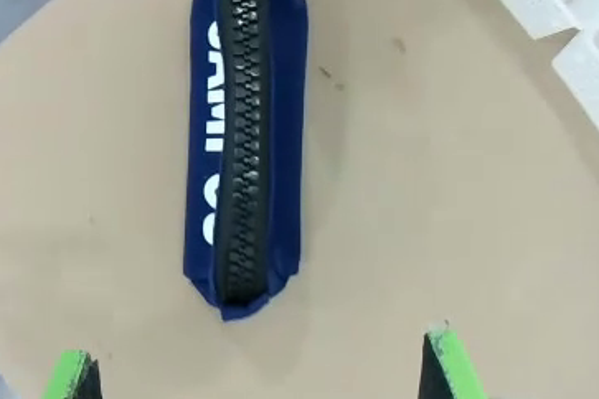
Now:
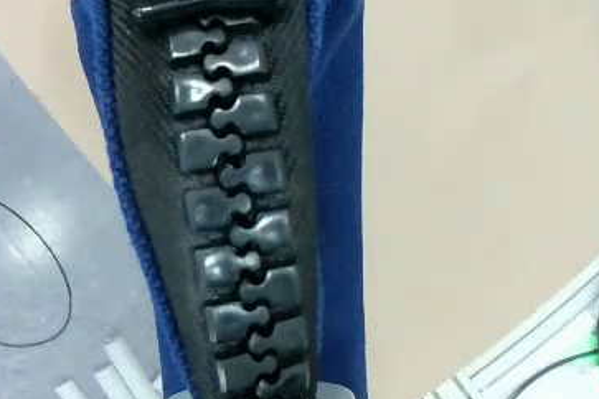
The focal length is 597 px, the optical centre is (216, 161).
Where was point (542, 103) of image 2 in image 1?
[540, 349]
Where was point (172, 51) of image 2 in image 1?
moved
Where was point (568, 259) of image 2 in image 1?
out of view
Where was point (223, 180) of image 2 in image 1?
moved
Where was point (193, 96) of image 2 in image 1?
moved
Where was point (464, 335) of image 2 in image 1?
out of view
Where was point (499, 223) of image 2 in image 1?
out of view
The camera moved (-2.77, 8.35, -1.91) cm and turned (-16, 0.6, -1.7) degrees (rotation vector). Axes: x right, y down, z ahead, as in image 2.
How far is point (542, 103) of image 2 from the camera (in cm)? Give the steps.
Match in image 1: (540, 349)
Lens distortion: too large to triangulate
Depth by eye ≈ 43.7 cm
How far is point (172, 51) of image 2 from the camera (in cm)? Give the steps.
Match in image 1: it moved, so can't triangulate
Depth by eye ≈ 8.5 cm
